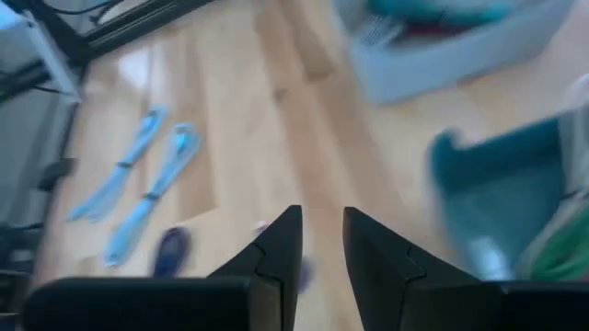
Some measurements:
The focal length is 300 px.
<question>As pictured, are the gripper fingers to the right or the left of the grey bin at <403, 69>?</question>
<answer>left</answer>
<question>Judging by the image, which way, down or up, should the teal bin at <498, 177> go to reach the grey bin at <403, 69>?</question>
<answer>up</answer>
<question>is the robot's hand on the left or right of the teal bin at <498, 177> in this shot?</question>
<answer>left</answer>
